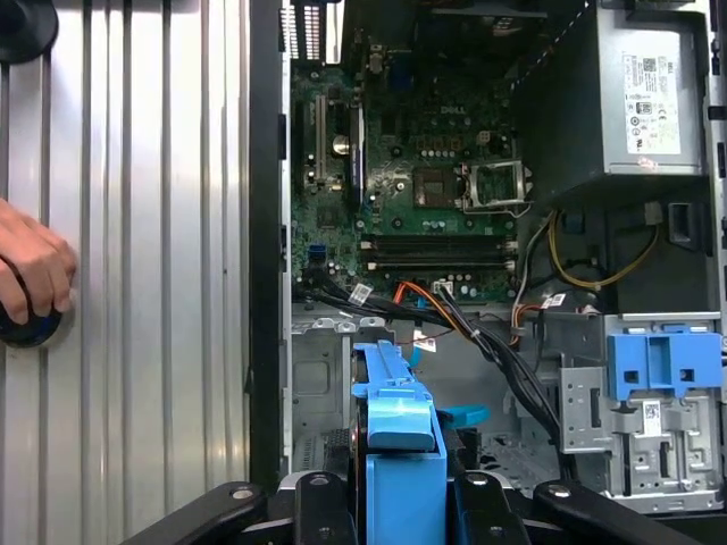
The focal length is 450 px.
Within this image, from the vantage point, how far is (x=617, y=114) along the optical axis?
0.336 metres

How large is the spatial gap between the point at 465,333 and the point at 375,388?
282 millimetres

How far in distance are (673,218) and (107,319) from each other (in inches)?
20.19

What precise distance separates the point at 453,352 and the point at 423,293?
0.091m

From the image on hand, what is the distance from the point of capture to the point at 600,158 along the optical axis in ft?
1.110

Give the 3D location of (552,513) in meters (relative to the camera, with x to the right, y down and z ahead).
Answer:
(0.045, 0.055, 0.104)

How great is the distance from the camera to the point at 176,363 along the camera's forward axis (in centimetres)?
45.4

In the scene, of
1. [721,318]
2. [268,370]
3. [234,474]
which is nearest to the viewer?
[268,370]

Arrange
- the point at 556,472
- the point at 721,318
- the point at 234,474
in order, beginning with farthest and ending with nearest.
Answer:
the point at 234,474, the point at 556,472, the point at 721,318

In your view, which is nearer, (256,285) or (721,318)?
(256,285)

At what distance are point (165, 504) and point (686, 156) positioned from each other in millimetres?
556

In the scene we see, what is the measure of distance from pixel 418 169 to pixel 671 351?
273 millimetres

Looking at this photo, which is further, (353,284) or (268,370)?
(353,284)

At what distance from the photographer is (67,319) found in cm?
44.7

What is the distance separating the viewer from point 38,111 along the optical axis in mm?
458

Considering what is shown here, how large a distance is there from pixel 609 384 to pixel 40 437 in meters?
0.514

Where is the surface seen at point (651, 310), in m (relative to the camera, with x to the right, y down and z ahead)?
(0.267, 0.030, 0.411)

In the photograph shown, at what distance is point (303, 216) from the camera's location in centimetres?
45.3

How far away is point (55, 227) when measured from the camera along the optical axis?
45.2 centimetres

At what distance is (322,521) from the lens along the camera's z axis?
0.091 meters

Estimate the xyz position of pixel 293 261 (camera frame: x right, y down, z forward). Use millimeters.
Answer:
(-66, -16, 445)

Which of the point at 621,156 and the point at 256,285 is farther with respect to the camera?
the point at 621,156

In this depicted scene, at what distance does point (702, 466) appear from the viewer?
324mm
